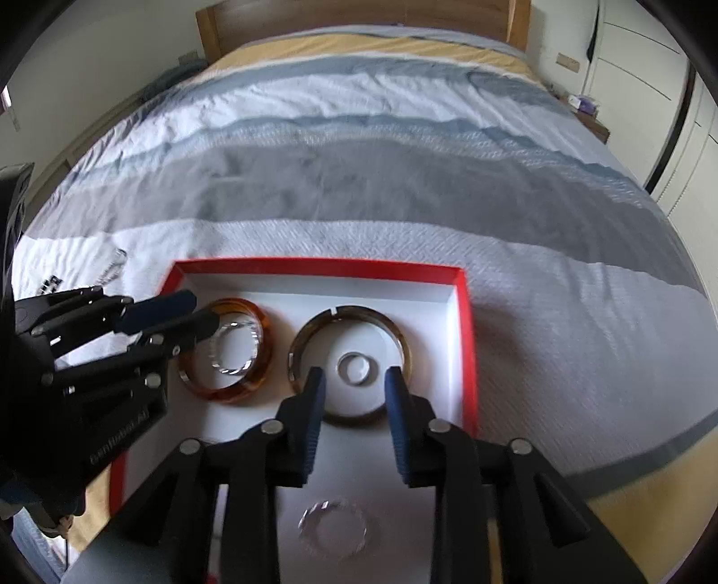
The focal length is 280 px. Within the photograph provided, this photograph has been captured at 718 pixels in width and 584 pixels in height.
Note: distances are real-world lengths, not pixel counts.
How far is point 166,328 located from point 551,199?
13.94 inches

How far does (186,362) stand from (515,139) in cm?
47.9

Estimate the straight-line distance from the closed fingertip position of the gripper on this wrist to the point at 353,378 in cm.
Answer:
3.0

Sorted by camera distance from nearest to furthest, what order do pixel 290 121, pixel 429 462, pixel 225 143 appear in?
1. pixel 429 462
2. pixel 225 143
3. pixel 290 121

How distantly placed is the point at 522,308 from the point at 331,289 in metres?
0.13

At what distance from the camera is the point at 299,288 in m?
0.18

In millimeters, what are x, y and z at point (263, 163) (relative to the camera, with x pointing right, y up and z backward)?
(-106, 161, -279)

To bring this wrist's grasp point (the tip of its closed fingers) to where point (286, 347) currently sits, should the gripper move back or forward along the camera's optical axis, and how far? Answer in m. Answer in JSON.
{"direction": "forward", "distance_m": 0.040}

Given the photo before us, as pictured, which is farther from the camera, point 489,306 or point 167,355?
point 489,306

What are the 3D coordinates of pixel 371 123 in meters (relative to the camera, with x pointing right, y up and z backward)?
(0.022, 0.250, -0.326)

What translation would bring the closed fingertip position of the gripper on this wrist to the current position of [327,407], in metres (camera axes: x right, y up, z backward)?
(-0.017, -0.024, -0.022)

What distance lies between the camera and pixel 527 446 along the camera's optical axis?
2.46 inches

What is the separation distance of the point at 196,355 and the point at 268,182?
0.606 feet

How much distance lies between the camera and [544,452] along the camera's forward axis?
0.12 meters

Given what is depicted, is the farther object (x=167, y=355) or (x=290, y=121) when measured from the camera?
(x=290, y=121)

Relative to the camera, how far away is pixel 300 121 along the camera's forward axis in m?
0.34

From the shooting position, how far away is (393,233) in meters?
0.21

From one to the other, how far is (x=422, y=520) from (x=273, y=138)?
0.42 metres

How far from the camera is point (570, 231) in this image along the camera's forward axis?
0.21 metres

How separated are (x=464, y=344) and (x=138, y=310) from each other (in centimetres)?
17.5

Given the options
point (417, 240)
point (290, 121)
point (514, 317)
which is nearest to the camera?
point (514, 317)

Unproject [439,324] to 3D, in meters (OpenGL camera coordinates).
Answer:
(0.054, -0.014, -0.169)

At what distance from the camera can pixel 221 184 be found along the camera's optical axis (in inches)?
10.31

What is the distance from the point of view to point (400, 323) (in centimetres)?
17.1

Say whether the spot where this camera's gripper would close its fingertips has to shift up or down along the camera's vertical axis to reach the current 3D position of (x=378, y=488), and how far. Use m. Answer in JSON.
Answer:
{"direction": "down", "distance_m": 0.066}

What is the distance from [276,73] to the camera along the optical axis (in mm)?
595

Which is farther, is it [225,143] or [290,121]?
[290,121]
